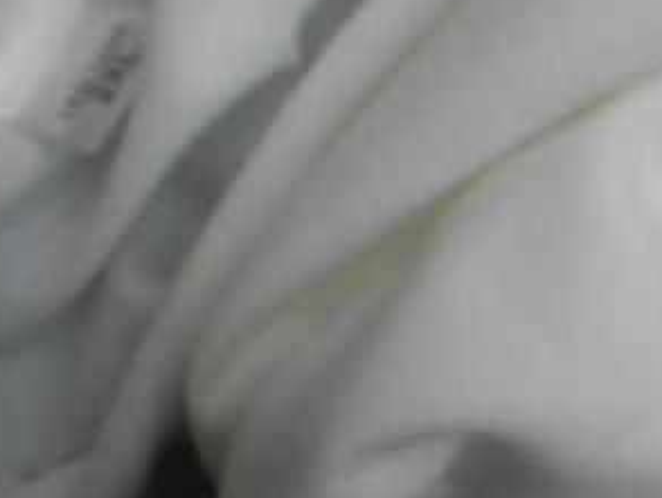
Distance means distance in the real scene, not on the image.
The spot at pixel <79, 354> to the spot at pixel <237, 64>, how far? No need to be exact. My estimate is 3 centimetres.
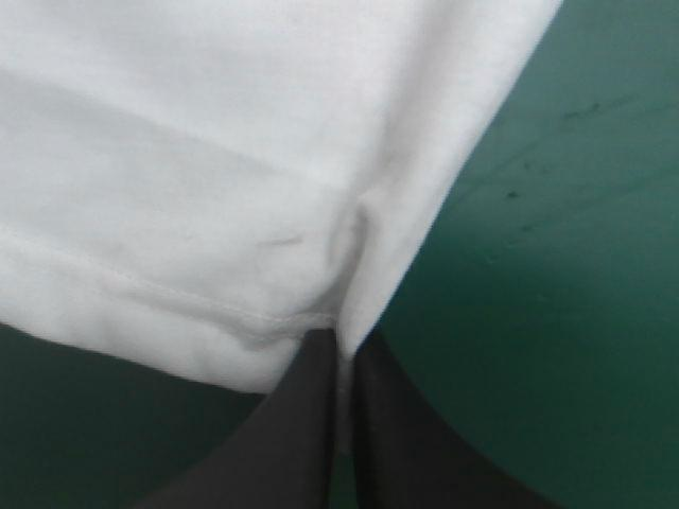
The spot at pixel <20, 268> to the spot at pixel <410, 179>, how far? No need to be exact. My estimate is 8 centimetres.
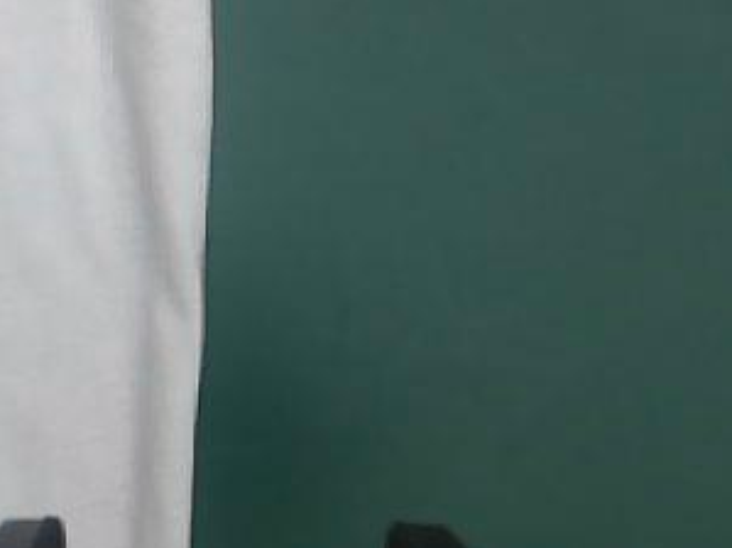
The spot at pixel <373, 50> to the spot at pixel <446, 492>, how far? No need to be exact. My estimate is 11 centimetres.
